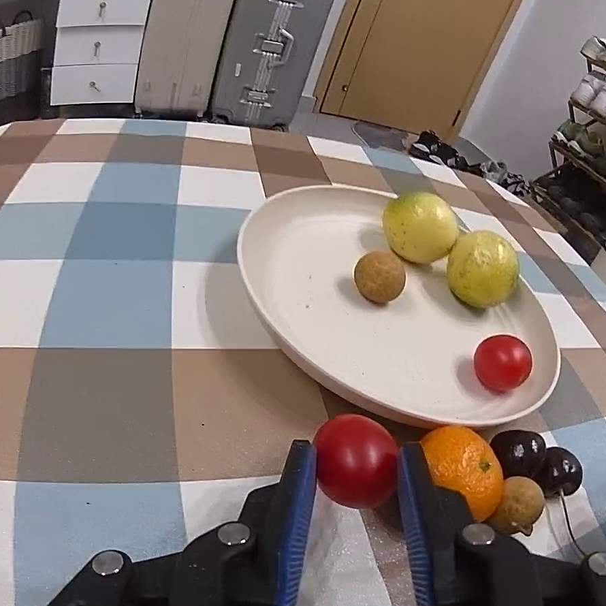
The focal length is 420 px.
Q1. Suppose one were moved onto the camera's line of sight to the other, both keeping their distances. Which of the brown speckled fruit at (380, 273) or the red tomato at (358, 451) would do the blocking?
A1. the red tomato

Q2. If this photo were flipped top-to-bottom, on which side would the cream plate at (400, 359) appear, right or left?
A2. right

Q3. Measuring sideways from the cream plate at (400, 359), which edge of the frame, left or right, could a ruler reach in the shortest distance?
A3. right

